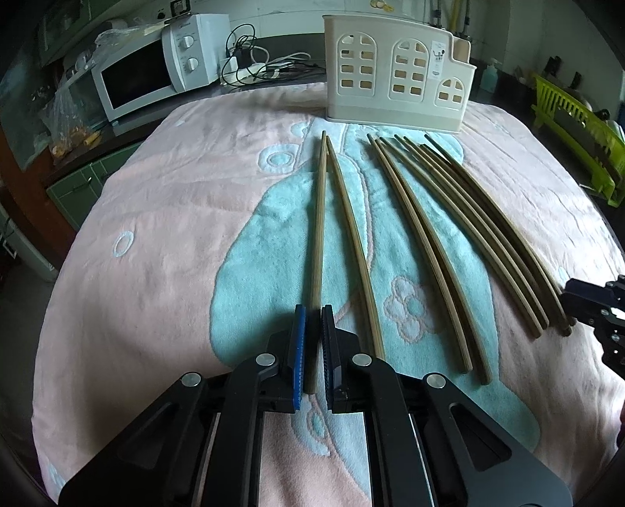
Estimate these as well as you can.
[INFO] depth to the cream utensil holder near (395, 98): 24 cm.
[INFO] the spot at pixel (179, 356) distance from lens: 11 cm.
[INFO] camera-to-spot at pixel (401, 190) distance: 18 cm.
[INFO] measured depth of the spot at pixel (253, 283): 14 cm.
